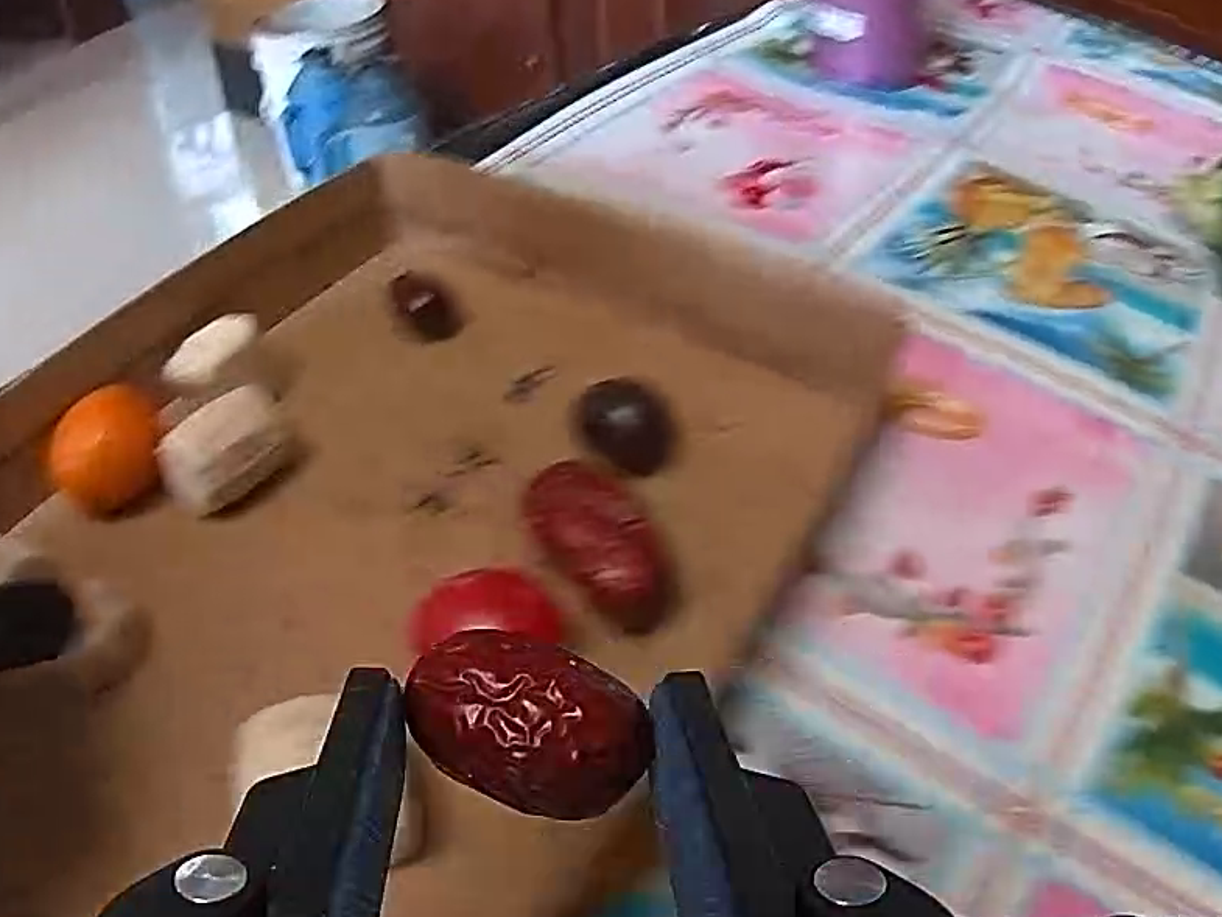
Input: Kindly provide the distance between the dark round fruit seen at x=621, y=416 and the red date seen at x=587, y=522. A rough figure will do.
Output: Somewhere around 4 centimeters.
Input: Which would the camera see as farther away: the dark round fruit seen at x=621, y=416 or the red date seen at x=587, y=522?
Output: The dark round fruit, it's more distant.
Input: In the real world, how long is the red date seen at x=587, y=522? A rough figure will do.
Output: around 5 centimeters
Input: Determine the physical width of the red date seen at x=587, y=522. A rough figure will do.
Output: The red date seen at x=587, y=522: about 2 centimeters.
Input: Work out how far the red fruit seen at x=517, y=718 is from the camera's viewpoint. A rough figure will do.
Output: That's 12 centimeters.
